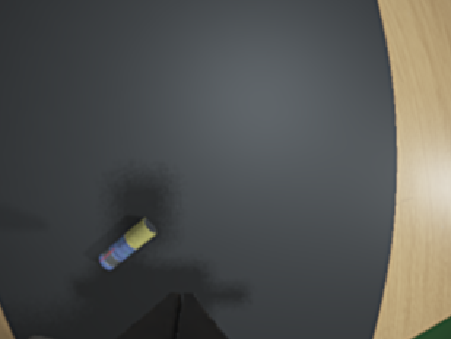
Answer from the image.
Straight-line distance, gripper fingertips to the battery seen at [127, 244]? That's about 3.3 inches.
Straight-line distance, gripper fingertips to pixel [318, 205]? That's about 5.1 inches.
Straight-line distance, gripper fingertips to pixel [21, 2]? That's about 11.0 inches.
